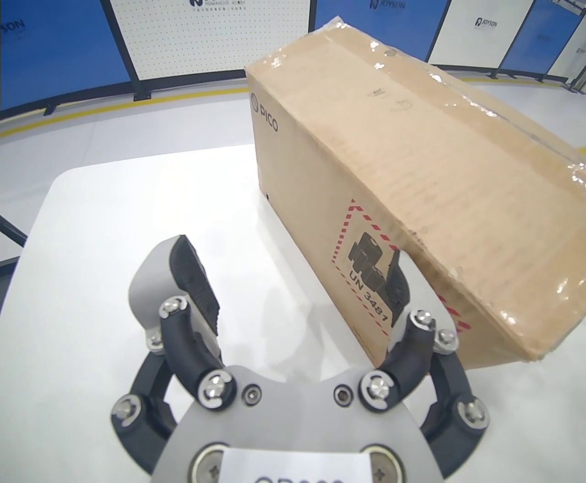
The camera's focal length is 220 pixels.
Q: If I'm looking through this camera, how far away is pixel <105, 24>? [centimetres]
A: 129.9
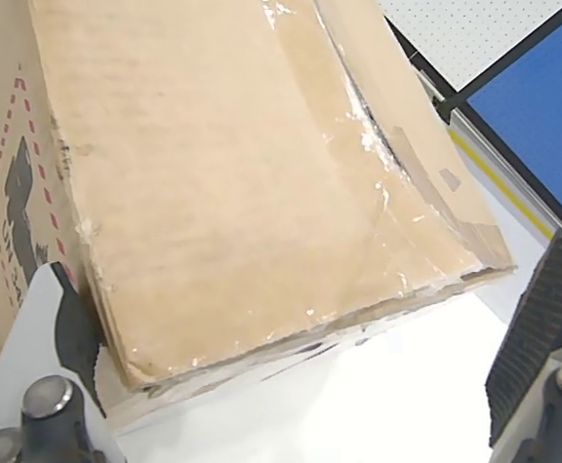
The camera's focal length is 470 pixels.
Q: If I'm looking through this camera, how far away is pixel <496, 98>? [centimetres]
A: 234.2
